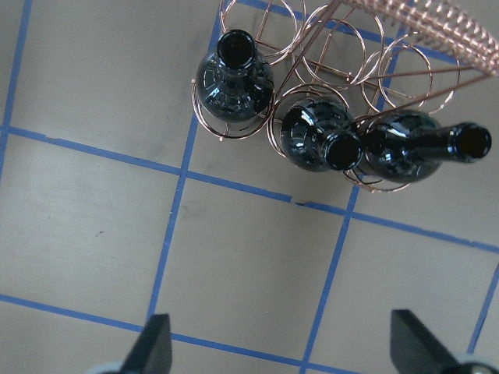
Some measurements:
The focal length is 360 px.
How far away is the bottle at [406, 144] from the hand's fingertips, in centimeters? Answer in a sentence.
The gap from the gripper tips to the bottle at [406, 144] is around 20.2cm.
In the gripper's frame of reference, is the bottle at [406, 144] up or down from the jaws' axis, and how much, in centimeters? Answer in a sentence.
In the tool frame, the vertical correction needed to align with the bottle at [406, 144] is 7.7cm up.
